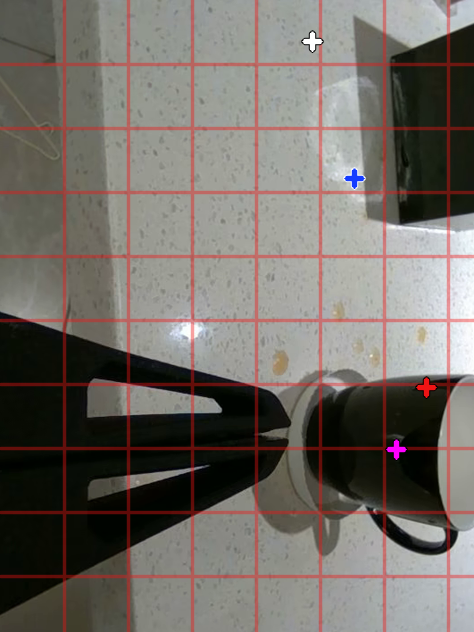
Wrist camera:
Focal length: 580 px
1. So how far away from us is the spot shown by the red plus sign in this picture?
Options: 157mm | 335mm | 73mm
335mm
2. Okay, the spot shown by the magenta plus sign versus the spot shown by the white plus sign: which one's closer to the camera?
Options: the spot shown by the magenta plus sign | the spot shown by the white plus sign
the spot shown by the magenta plus sign
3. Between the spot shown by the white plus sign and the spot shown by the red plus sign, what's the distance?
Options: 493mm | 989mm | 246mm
246mm
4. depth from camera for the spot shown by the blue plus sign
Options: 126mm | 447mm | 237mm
447mm
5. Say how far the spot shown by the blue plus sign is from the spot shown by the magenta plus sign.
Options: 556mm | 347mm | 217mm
217mm
